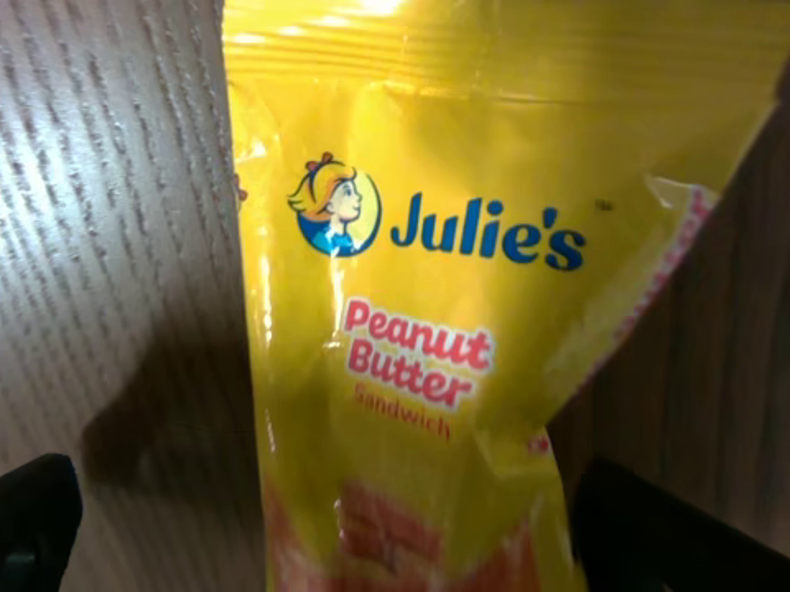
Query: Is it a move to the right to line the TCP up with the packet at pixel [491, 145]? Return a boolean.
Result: True
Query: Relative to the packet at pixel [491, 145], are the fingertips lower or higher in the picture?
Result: Lower
